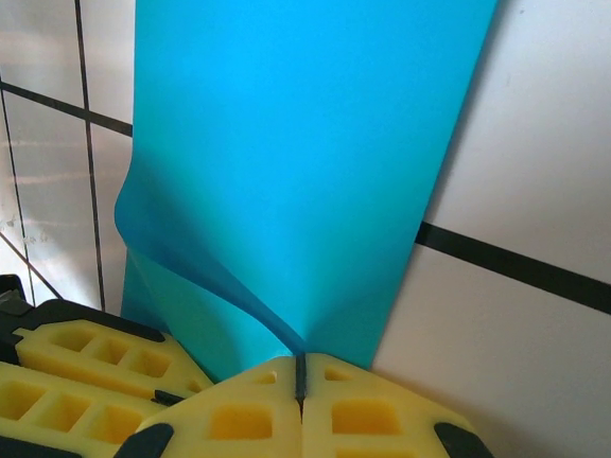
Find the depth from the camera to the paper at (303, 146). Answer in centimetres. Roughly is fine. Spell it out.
Eight centimetres.
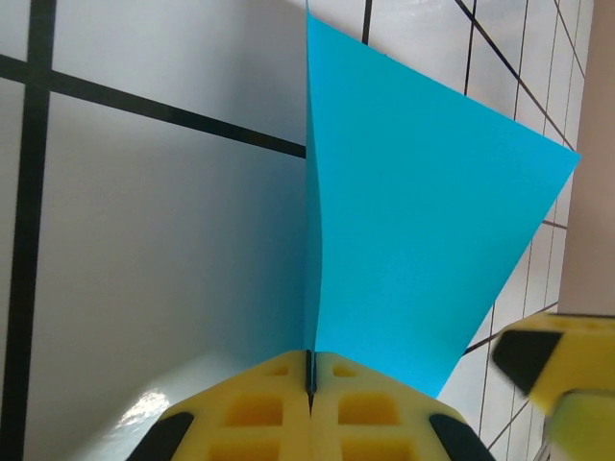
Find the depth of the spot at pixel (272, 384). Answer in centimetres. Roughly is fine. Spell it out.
Seven centimetres.
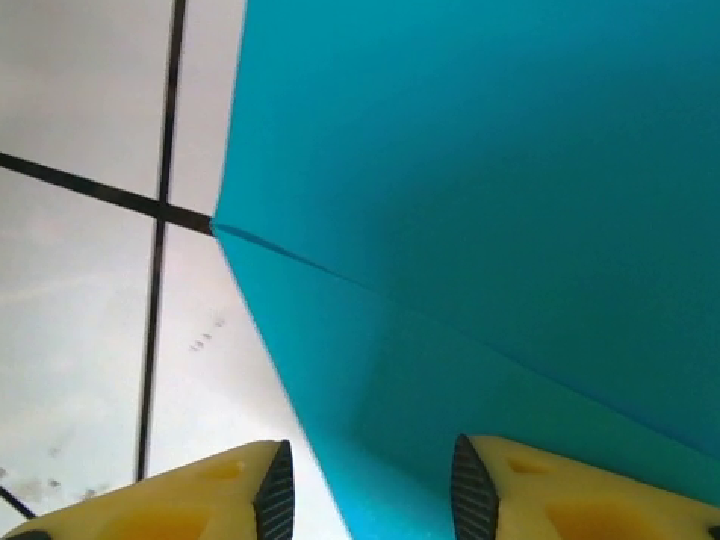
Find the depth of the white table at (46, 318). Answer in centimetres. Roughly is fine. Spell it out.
Sixteen centimetres.
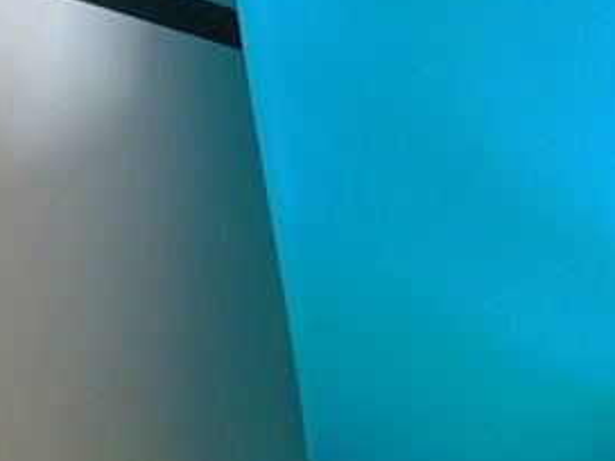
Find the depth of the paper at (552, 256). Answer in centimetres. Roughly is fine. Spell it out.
Eleven centimetres.
